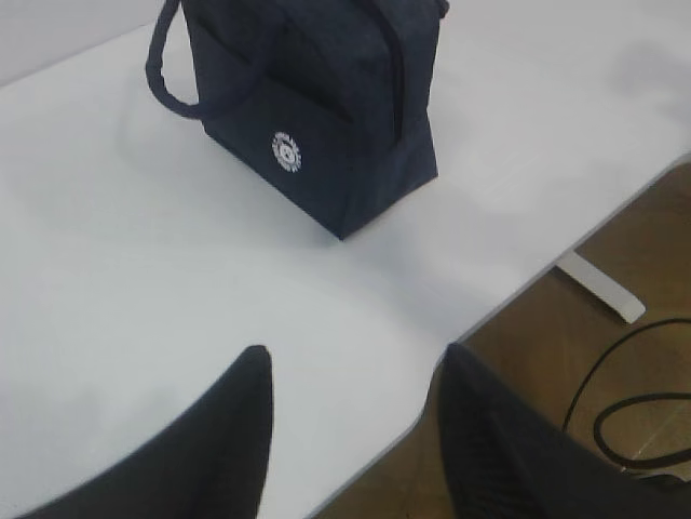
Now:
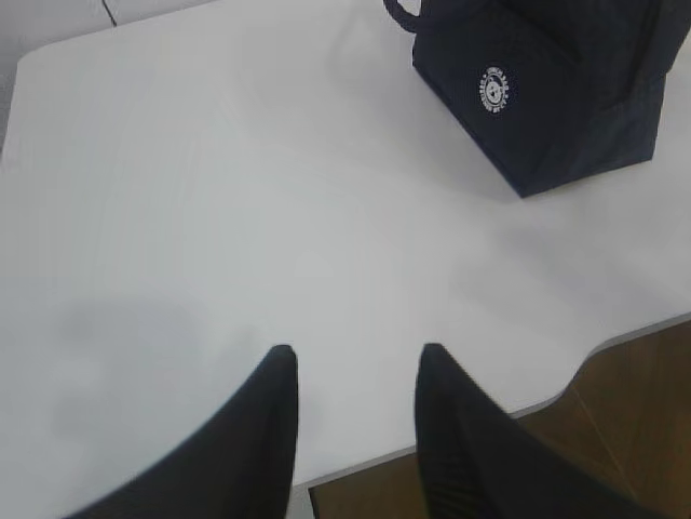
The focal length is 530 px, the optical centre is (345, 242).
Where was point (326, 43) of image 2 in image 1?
[107, 125]
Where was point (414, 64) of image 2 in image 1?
[206, 131]
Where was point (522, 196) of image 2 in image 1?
[340, 238]
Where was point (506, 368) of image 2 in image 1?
[372, 410]
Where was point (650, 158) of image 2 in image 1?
[436, 175]
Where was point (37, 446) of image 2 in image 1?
out of view
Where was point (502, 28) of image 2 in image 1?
[276, 98]
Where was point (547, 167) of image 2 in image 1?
[354, 210]
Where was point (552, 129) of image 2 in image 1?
[347, 179]
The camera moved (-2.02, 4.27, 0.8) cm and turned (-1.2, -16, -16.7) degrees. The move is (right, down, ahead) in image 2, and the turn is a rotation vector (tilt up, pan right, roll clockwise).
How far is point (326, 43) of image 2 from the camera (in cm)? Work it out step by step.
Same point in image 1: (107, 125)
Lens distortion: small
With the camera's turn undone = (107, 125) rotated by (1.2, 16, 16.7) degrees = (307, 83)
Shift in y = 83 - 43 = 40 px
Pixels from centre = 83 - 242 = -159 px
Depth = (focal length * move down - pixels from centre * move ahead) / shift = (530 * 4.27 - (-159) * 0.8) / 40 = (2263.1 - (-127.2)) / 40 = 2390.3 / 40 = 59.8 cm
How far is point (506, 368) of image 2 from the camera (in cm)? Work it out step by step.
Same point in image 1: (372, 410)
Lens distortion: small
With the camera's turn undone = (372, 410) rotated by (1.2, 16, 16.7) degrees = (473, 427)
Shift in y = 427 - 368 = 59 px
Pixels from centre = 427 - 242 = 185 px
Depth = (focal length * move down - pixels from centre * move ahead) / shift = (530 * 4.27 - 185 * 0.8) / 59 = (2263.1 - 148) / 59 = 2115.1 / 59 = 35.8 cm
